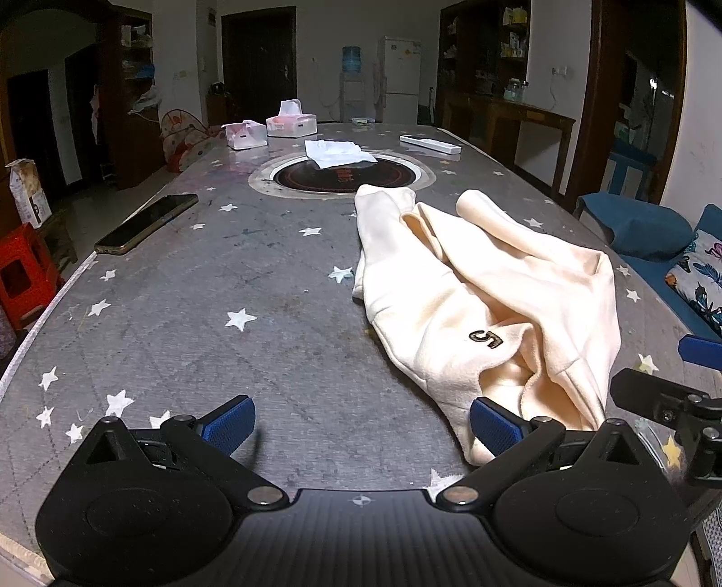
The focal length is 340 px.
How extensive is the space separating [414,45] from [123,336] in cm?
476.9

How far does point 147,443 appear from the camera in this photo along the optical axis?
0.265 ft

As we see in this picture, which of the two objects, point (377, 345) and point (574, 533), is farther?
point (377, 345)

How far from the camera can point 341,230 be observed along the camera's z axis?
13.57 inches

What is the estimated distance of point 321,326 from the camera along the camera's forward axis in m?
0.23

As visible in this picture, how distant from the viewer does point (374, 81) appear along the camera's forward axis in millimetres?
3778

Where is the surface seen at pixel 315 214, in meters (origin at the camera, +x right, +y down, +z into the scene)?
(-0.056, -0.121, 0.378)

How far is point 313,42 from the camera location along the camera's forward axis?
3402 millimetres

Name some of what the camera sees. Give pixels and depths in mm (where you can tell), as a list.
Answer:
- phone (147, 223): 361 mm
- round cooktop inset (343, 173): 528 mm
- remote (431, 145): 672 mm
- cream garment (487, 298): 213 mm
- red stool (22, 275)
- grey star-patterned table (203, 325): 230 mm

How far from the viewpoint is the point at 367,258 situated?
0.27 metres

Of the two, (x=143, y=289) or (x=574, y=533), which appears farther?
(x=143, y=289)

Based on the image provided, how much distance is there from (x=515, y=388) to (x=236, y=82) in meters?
5.07

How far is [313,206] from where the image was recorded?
39.7 centimetres

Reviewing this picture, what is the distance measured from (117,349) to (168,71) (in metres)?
4.36

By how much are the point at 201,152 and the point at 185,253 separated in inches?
128.28

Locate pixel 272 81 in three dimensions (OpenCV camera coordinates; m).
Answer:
(-1.257, -3.289, 3.684)

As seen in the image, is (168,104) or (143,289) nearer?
(143,289)

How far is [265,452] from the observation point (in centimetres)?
15.8
